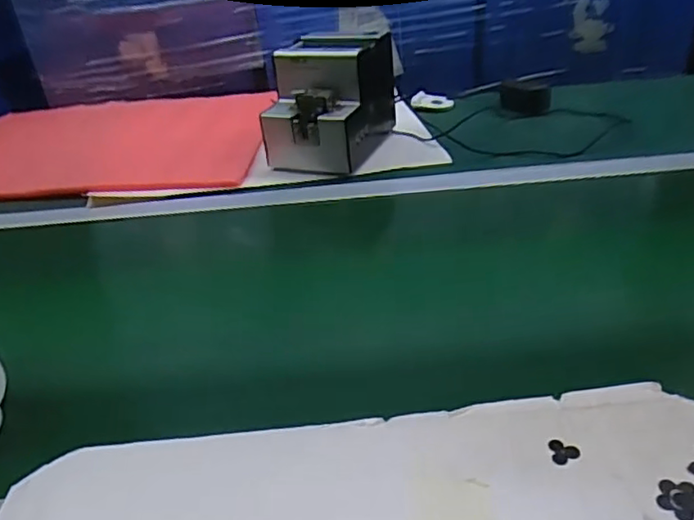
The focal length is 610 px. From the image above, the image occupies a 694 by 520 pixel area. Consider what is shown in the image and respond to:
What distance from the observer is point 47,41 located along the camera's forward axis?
1052 millimetres

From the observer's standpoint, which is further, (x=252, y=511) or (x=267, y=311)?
(x=267, y=311)

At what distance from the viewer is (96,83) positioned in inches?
43.85

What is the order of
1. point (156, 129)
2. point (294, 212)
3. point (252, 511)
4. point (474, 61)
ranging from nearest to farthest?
1. point (252, 511)
2. point (156, 129)
3. point (474, 61)
4. point (294, 212)

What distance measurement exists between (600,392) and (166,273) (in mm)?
973

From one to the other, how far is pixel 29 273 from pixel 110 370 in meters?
0.252

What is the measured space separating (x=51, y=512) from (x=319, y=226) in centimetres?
97.0

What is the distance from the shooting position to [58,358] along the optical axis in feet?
3.692

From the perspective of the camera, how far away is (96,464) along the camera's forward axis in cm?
39.6

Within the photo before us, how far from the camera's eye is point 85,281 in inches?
45.02

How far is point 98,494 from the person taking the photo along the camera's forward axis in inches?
14.79

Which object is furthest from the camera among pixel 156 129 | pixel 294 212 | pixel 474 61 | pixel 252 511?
pixel 294 212

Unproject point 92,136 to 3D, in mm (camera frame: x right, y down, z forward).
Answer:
(-435, -212, 1034)

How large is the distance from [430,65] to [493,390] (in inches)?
26.56

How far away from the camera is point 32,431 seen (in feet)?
3.601

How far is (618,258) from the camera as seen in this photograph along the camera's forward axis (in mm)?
1133

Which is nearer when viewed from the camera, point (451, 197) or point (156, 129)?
point (156, 129)

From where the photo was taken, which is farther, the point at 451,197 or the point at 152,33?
the point at 451,197

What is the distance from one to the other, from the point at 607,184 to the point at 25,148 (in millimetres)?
1015

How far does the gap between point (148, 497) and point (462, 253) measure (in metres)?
0.989

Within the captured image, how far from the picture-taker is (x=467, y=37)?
1.128 metres

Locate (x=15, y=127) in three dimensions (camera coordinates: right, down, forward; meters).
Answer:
(-0.603, -0.241, 1.100)

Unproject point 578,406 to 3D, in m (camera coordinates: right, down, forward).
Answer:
(0.158, 0.100, 0.414)
